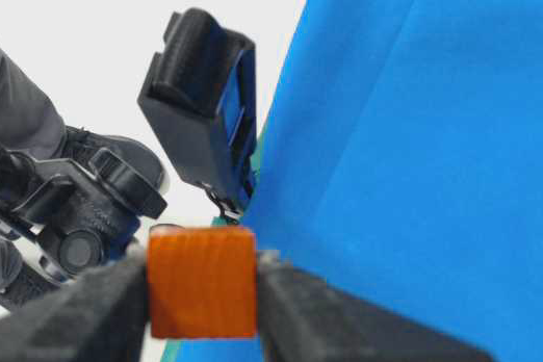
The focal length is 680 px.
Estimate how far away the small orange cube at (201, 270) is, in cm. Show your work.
Real size: about 2.6 cm
Edges: (200, 228), (203, 339)
Size in pixels = sqrt((203 - 200)^2 + (339 - 228)^2) = 111 px
Distance from the camera = focal length * real size / size in pixels = 680 * 2.6 / 111 = 15.9 cm
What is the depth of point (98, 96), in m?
1.466
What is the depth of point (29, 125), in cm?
126.4
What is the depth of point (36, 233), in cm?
34.2
